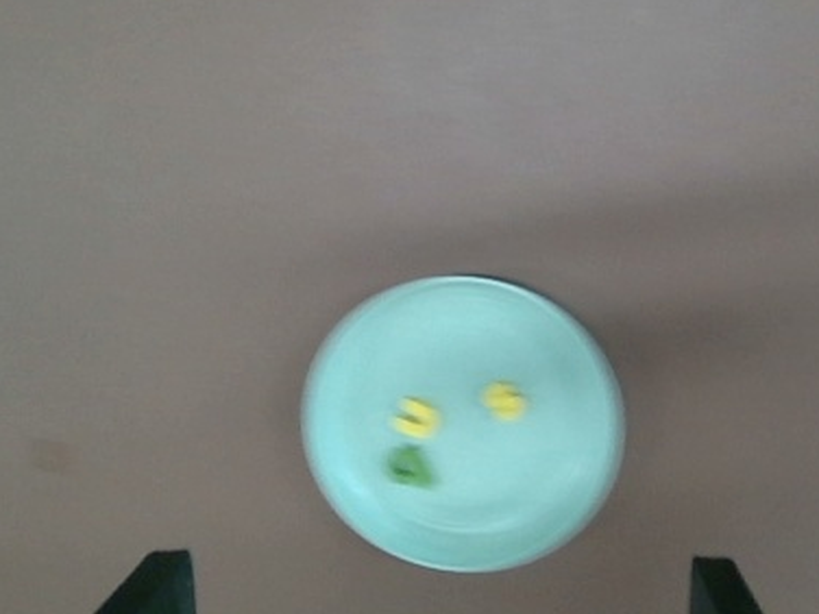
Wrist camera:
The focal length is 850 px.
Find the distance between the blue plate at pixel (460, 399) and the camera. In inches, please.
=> 22 inches
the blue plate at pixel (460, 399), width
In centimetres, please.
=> 21 centimetres
